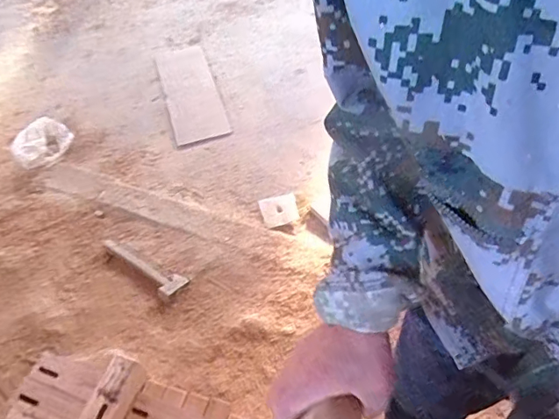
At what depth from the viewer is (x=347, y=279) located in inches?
18.27

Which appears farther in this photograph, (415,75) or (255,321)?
(255,321)

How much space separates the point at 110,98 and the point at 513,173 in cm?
203.1

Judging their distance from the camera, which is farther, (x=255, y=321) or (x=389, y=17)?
(x=255, y=321)

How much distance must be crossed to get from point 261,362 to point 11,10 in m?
2.07

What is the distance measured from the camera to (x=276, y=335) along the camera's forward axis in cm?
141.9

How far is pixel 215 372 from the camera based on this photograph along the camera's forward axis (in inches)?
54.25

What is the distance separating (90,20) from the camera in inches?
90.65

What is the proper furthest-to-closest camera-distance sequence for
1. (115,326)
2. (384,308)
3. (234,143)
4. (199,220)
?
1. (234,143)
2. (199,220)
3. (115,326)
4. (384,308)

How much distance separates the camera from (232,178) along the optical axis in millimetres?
1848

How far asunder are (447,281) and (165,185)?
136.2 cm

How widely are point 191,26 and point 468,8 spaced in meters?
2.27

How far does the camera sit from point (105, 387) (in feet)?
2.64

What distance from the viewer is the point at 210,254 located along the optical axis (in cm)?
162.4

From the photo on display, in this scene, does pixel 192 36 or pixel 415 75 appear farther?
pixel 192 36

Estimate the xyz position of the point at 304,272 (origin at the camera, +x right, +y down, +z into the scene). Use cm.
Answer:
(7.9, 20.1, 159.0)

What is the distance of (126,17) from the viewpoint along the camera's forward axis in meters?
2.32

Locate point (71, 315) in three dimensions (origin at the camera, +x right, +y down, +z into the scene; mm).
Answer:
(-629, 320, 1498)

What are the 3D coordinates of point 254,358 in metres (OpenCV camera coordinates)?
(-0.070, 0.422, 1.407)

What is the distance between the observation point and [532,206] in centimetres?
29.2

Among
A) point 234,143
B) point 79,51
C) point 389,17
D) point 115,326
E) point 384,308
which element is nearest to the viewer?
point 389,17

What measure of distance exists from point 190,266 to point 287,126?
747 mm

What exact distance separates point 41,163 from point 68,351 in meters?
0.80
